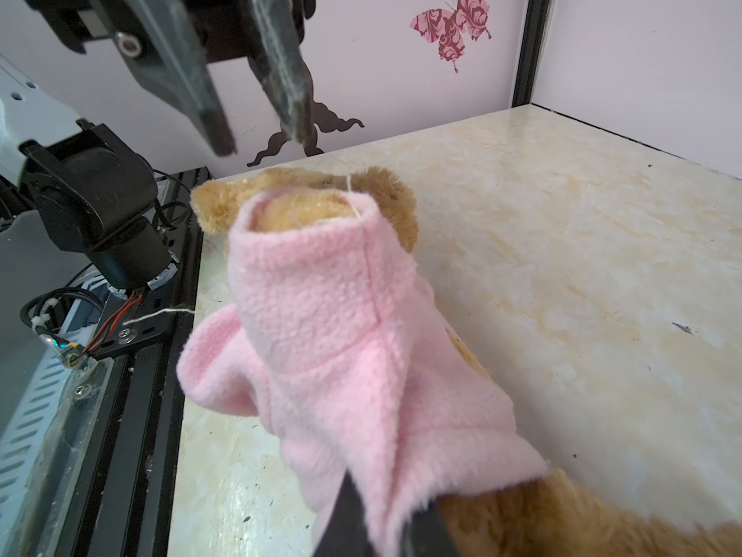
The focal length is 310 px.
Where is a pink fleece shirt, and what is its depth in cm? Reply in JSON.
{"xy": [328, 352], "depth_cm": 7.1}
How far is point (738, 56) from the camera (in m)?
0.428
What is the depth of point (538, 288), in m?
0.314
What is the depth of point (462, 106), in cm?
73.0
